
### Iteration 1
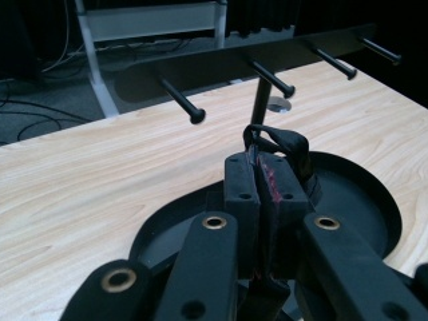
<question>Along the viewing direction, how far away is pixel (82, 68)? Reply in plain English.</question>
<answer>Maybe 68.2 inches.</answer>

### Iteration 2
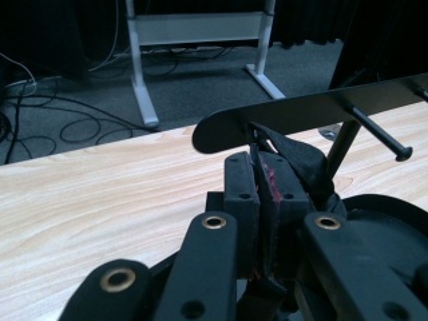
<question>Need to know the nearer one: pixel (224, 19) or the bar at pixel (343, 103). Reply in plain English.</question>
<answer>The bar at pixel (343, 103), by the look of it.</answer>
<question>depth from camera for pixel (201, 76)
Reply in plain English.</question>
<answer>Looks like 70.0 inches.</answer>

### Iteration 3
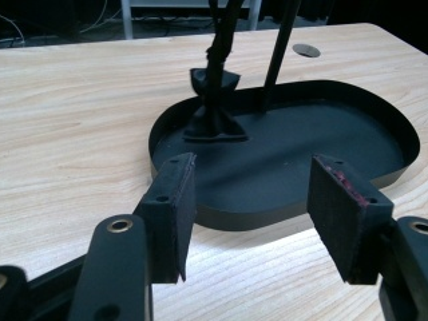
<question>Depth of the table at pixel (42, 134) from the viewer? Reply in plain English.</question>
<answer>Its depth is about 11.6 inches.</answer>

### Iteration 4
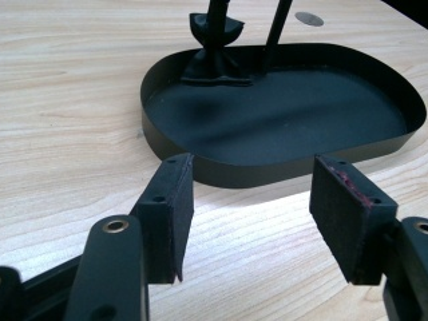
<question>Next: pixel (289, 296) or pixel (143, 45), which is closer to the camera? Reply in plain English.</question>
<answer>Pixel (289, 296).</answer>
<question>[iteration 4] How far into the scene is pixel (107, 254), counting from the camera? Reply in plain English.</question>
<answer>Close to 2.3 inches.</answer>
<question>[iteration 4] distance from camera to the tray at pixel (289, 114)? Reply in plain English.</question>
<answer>The tray at pixel (289, 114) sits about 11.5 inches away.</answer>
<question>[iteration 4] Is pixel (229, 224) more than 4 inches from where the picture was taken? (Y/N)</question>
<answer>Y.</answer>
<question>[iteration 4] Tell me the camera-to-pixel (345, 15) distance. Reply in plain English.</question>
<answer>The camera is 20.1 inches from pixel (345, 15).</answer>
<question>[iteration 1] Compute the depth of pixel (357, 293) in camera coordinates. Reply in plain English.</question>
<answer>Depth: 1.9 inches.</answer>
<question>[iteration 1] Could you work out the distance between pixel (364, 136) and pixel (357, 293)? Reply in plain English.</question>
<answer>About 17.9 inches.</answer>
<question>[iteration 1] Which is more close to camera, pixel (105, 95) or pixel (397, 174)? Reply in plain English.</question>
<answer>Pixel (397, 174) is the nearer one.</answer>
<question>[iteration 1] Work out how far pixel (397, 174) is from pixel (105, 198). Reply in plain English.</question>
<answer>I get 15.1 inches.</answer>
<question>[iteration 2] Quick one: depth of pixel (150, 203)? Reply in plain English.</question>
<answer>Maybe 12.9 inches.</answer>
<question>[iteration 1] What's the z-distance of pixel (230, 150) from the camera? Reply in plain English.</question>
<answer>Roughly 15.9 inches from the viewpoint.</answer>
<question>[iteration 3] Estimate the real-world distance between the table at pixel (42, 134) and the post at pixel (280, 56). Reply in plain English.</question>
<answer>It comes to 9.9 inches.</answer>
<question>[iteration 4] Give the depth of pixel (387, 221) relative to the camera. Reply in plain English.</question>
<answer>The depth is 2.7 inches.</answer>
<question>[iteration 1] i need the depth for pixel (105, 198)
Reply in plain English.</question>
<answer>Maybe 13.2 inches.</answer>
